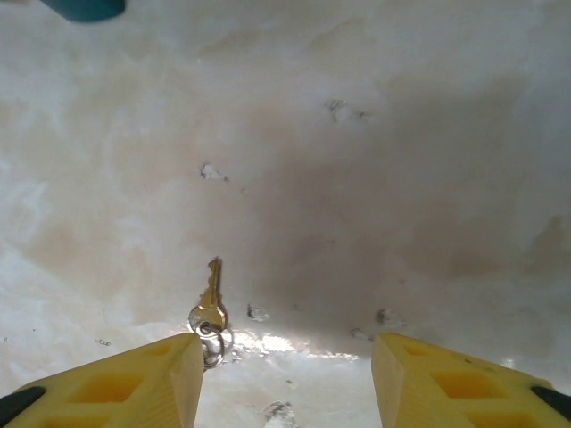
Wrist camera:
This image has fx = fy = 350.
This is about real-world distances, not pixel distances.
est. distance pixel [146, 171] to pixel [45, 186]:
0.049 metres
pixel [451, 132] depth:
0.111 metres
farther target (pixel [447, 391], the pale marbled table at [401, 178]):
the pale marbled table at [401, 178]
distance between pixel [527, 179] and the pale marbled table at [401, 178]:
0.037 metres
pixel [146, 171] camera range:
0.135 metres
